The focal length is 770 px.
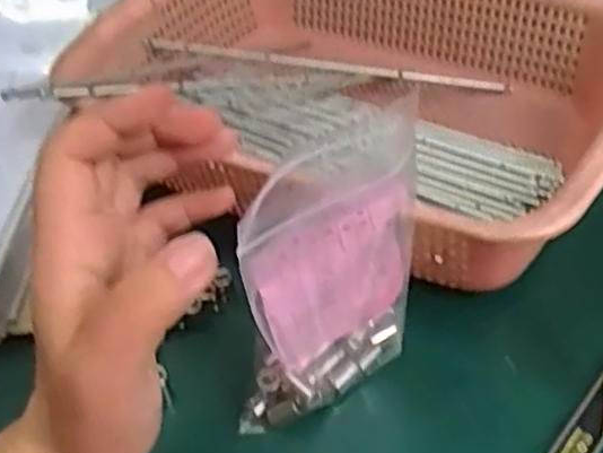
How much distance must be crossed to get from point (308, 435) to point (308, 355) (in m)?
0.034

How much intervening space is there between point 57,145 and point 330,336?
149 mm

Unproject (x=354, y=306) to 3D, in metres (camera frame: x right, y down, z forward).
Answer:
(0.023, 0.035, 0.333)

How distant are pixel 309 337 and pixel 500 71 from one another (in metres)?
0.246

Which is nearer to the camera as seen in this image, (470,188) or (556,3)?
(470,188)

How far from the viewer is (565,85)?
471mm

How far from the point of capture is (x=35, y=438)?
0.849 feet

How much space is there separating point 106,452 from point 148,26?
0.301 m

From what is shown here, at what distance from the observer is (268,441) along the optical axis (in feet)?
1.121

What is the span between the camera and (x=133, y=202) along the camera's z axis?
300 mm

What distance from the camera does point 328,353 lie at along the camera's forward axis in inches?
13.90

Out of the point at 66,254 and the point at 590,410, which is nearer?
the point at 66,254

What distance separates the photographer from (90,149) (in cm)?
25.7

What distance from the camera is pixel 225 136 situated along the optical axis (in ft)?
0.942

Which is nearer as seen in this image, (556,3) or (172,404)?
(172,404)

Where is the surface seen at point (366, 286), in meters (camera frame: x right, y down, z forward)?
(0.028, 0.025, 0.325)

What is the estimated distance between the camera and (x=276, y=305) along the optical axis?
312 millimetres

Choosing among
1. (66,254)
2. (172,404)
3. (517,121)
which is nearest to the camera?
(66,254)

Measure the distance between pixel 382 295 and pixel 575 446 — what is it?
0.102 meters

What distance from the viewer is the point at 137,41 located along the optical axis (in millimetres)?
464

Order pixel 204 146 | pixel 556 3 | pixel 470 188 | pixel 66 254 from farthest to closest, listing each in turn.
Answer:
pixel 556 3
pixel 470 188
pixel 204 146
pixel 66 254

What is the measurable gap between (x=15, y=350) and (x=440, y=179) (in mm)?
227

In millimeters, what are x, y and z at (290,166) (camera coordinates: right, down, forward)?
(-4, -21, 275)
